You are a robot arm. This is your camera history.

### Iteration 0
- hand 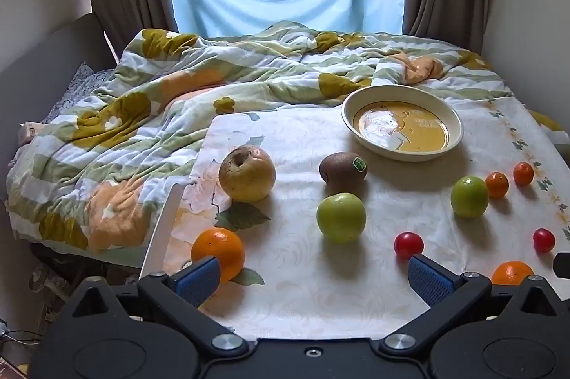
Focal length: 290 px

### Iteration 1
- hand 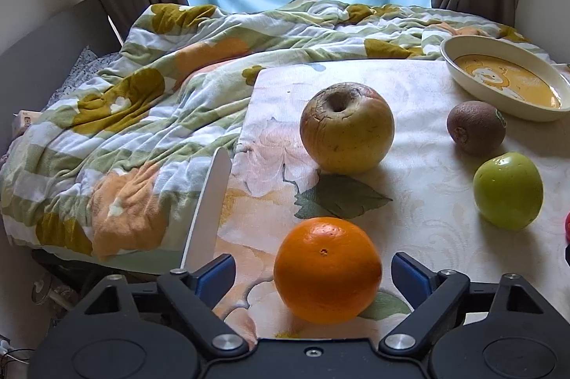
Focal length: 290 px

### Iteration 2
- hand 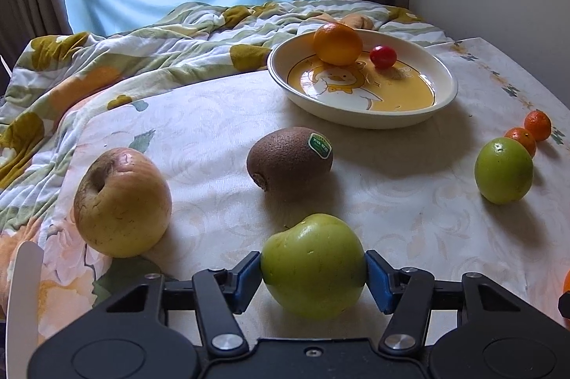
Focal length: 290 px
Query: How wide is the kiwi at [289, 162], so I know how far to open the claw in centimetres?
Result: Approximately 5.9cm.
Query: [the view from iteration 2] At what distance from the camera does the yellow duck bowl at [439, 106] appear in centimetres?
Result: Approximately 22.8cm.
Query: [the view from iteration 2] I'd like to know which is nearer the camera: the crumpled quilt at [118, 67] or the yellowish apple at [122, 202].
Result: The yellowish apple.
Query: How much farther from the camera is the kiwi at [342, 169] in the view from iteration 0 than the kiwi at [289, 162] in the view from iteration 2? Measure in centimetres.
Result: 17.3cm.
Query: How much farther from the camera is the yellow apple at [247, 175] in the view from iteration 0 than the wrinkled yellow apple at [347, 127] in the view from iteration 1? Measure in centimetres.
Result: 14.2cm.
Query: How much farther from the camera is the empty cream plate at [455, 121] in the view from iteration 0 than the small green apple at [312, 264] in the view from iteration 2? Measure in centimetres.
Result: 31.3cm.
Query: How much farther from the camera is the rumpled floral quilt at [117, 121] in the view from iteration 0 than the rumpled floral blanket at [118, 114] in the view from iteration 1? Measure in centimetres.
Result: 15.5cm.
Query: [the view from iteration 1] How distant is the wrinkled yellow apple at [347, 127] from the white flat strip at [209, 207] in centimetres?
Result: Approximately 10.7cm.
